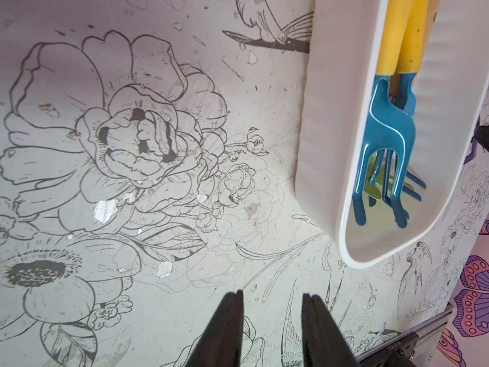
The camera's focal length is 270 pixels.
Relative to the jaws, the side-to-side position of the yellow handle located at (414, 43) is 11 centimeters to the right.
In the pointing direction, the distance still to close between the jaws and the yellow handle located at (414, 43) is 16 centimeters.
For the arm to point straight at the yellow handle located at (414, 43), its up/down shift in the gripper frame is 7 centimeters up.
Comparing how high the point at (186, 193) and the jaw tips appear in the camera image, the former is higher.
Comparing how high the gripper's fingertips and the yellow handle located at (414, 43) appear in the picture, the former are lower.
